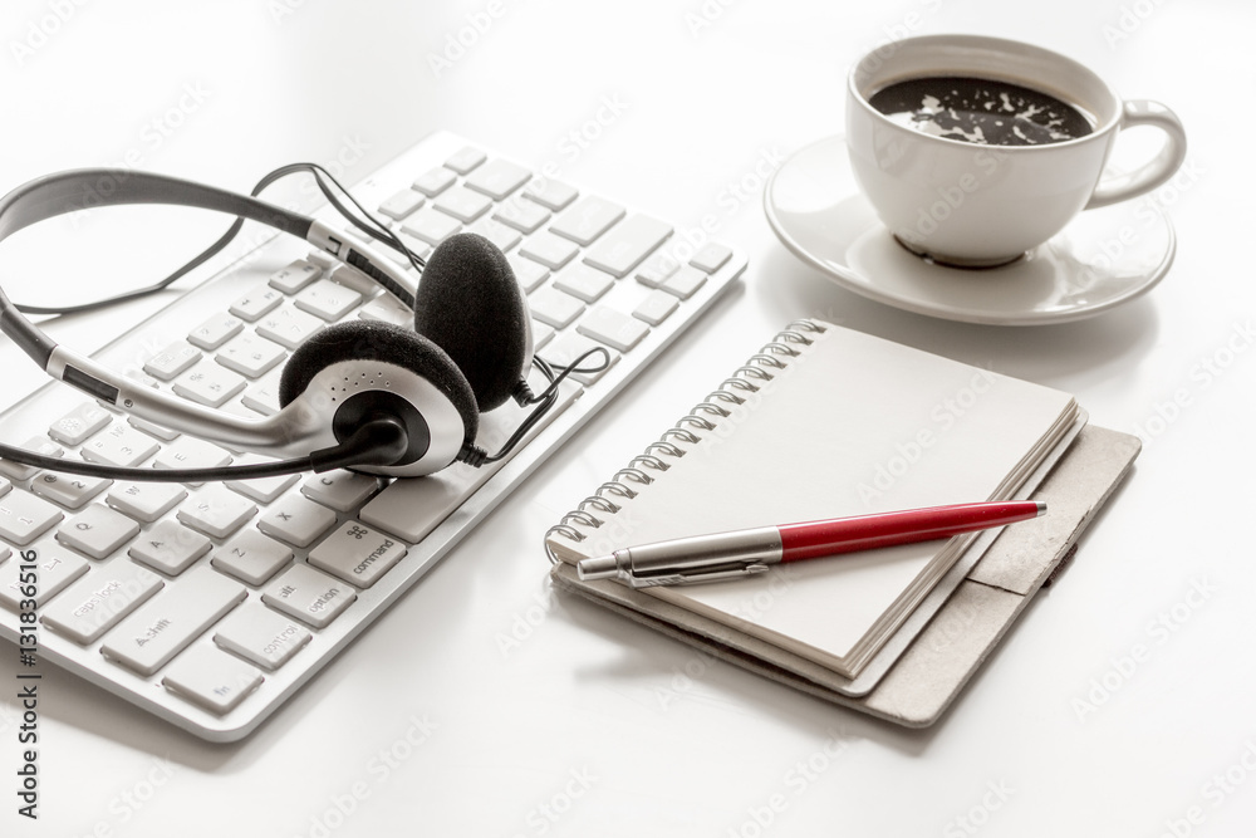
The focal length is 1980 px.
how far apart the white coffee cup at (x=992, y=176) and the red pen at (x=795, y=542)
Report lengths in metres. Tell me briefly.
My estimate is 0.148 m.
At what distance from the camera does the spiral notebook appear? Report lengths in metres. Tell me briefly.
Estimated at 0.571 m.
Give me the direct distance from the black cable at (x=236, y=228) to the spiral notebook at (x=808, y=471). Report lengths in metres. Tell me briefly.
0.233 m or so.
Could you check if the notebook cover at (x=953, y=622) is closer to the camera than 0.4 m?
no
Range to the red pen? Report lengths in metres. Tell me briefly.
0.539 m, roughly.
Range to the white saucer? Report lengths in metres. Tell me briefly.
It's about 0.643 m away.
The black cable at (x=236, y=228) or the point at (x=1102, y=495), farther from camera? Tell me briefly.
Farther: the black cable at (x=236, y=228)
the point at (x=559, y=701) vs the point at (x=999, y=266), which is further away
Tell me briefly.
Farther: the point at (x=999, y=266)
